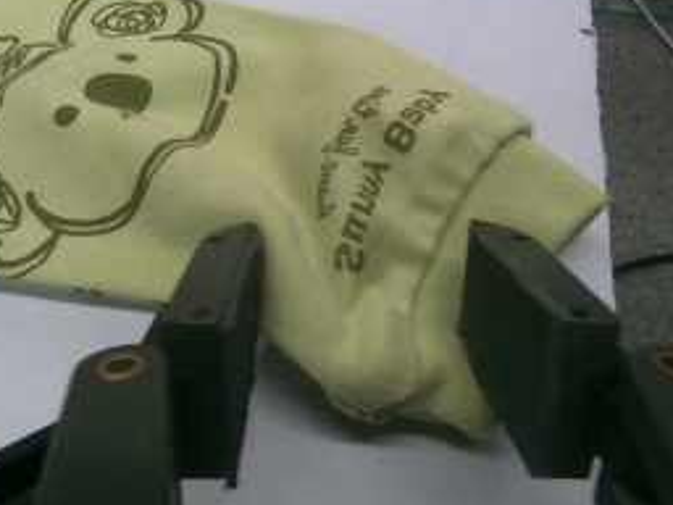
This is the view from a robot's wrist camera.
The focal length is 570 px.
Distance of the cuff at (521, 193) from the lens? Round it.
Answer: The camera is 4 inches from the cuff at (521, 193).
How far off is the point at (550, 140) from the point at (629, 282)? Round it.
Answer: I get 32 inches.
Report the depth value at the point at (556, 67). Round it.
Answer: I'd say 6 inches.
In this image, which is closer: the point at (203, 224) or the point at (550, 140)?
Answer: the point at (203, 224)
For this image, determine the depth of the point at (629, 282). Round it.
Answer: That's 34 inches.
Check: the point at (22, 348) nearer than 2 inches to camera?
Answer: no
Say the depth of the point at (51, 67). Round it.
Answer: I'd estimate 5 inches.
The point at (90, 387): more than 2 inches from the lens or not?
Answer: yes
